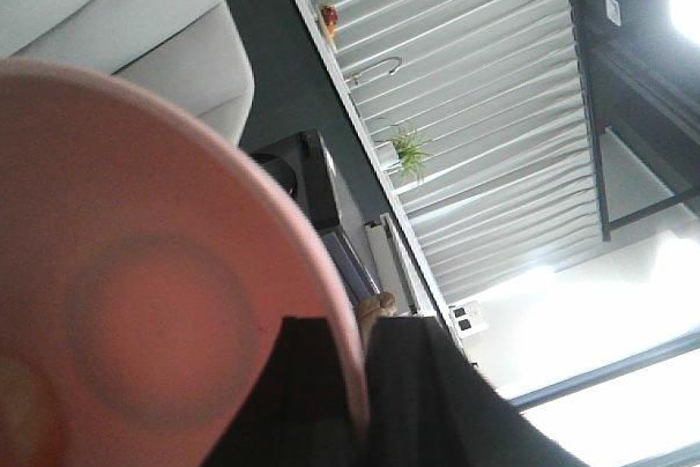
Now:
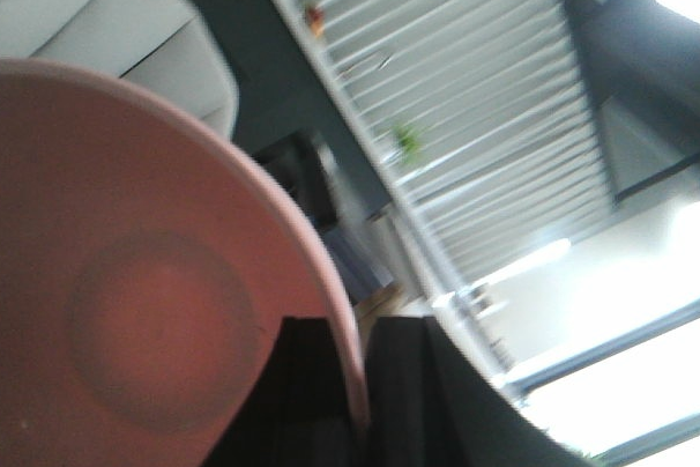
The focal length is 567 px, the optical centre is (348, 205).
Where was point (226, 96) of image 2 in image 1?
[245, 85]
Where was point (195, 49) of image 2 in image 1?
[219, 35]
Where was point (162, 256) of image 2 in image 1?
moved
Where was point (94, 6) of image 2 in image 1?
out of view
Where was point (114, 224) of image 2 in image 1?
moved
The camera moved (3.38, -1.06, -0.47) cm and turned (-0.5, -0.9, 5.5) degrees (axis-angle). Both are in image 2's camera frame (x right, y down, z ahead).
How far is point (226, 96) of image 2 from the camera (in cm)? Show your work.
In image 1: (245, 85)
Lens distortion: small
Corrected for the turn = (245, 85) rotated by (0.5, 0.9, -5.5) degrees = (243, 90)
Disparity in x = 243 − 226 = 17 px
Pixels from centre = 243 − 348 = -105 px
Depth = (focal length × move right − pixels from centre × move ahead) ÷ disparity = (567 × 3.38 − (-105) × (-0.47)) ÷ 17 = (1916.46 − 49.35) ÷ 17 = 1867.11 ÷ 17 = 109.8 cm
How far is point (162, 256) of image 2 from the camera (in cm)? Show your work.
In image 1: it moved, so can't triangulate
Depth ≈ 16.3 cm
